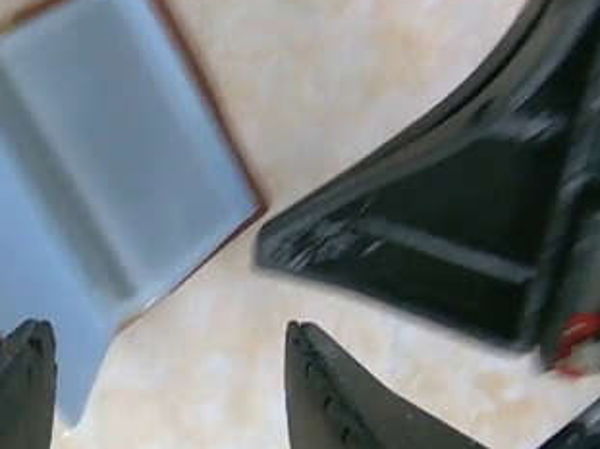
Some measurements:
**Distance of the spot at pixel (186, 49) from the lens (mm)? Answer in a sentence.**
In camera coordinates, the spot at pixel (186, 49) has a depth of 296 millimeters.

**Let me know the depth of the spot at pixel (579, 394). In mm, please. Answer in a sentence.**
Along the camera's viewing axis, the spot at pixel (579, 394) is 469 millimeters out.

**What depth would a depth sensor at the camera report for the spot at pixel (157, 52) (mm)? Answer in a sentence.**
The image puts the spot at pixel (157, 52) at a depth of 274 millimeters.

